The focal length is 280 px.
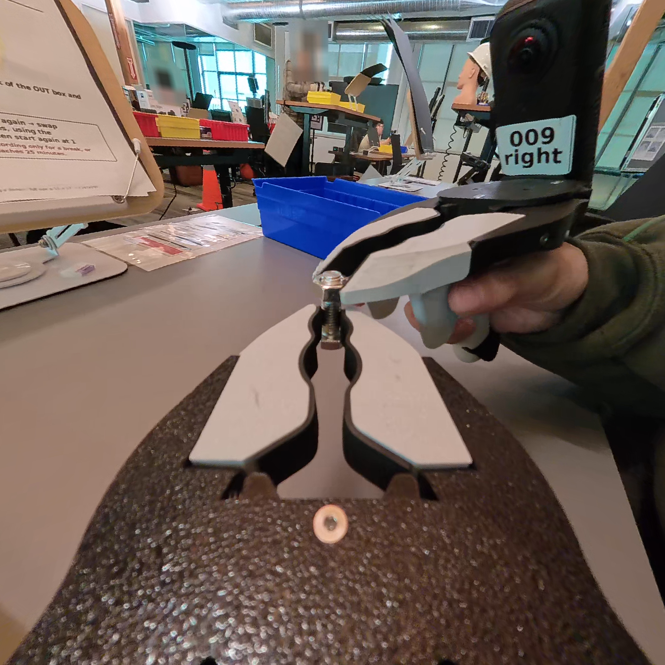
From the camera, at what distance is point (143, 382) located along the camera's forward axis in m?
0.24

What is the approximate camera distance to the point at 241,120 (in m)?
4.51

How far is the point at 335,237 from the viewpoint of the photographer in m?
0.46

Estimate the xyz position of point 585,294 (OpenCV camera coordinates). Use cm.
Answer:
(15.8, -2.3, 17.4)

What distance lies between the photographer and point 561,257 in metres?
0.16

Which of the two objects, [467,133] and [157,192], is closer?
[157,192]

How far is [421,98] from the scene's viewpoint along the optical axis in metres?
1.17

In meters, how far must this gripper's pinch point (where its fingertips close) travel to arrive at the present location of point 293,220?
0.41

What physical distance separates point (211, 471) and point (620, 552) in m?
0.24

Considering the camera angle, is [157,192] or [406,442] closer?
[406,442]

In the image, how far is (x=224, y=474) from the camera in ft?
0.20

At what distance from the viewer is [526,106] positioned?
14.8cm

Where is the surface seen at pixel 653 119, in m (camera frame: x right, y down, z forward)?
(1.503, -0.999, 1.307)

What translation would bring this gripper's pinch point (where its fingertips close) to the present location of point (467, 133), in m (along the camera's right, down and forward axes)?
(1.622, -2.381, 3.211)

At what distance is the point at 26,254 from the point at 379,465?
0.56m

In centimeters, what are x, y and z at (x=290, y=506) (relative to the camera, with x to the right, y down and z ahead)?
(-0.8, 3.2, 5.1)

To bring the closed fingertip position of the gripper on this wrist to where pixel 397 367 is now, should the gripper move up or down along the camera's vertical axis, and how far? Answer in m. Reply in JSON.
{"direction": "down", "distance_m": 0.022}

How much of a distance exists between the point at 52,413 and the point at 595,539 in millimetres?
370

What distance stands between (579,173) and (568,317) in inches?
3.35

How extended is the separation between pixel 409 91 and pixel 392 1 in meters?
6.08

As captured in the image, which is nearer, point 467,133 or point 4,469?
point 4,469

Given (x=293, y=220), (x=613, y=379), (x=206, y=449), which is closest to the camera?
(x=206, y=449)

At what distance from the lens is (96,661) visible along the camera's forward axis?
3.6 centimetres

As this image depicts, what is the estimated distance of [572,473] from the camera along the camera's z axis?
20.3 cm

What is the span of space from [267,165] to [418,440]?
418.6 centimetres

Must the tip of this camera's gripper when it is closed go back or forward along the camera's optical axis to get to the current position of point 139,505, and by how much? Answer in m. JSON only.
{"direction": "back", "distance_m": 0.088}

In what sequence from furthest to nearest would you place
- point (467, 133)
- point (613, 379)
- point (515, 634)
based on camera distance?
1. point (467, 133)
2. point (613, 379)
3. point (515, 634)
